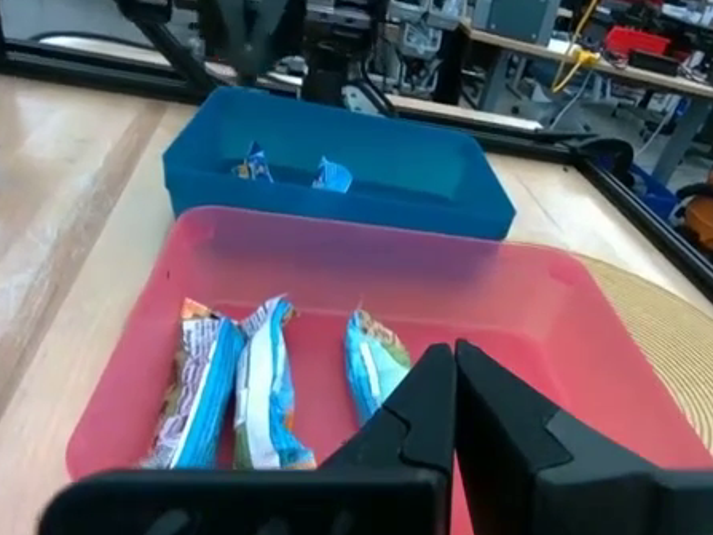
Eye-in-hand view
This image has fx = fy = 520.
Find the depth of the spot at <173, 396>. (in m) 0.243 m, roughly.
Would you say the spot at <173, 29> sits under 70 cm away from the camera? yes
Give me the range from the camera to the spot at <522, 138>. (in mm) It's about 667 mm away.
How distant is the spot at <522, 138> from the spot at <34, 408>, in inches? It comes to 23.9 in.
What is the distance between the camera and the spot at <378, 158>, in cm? Roughly 48.1 cm from the viewpoint.
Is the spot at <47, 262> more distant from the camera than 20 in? no
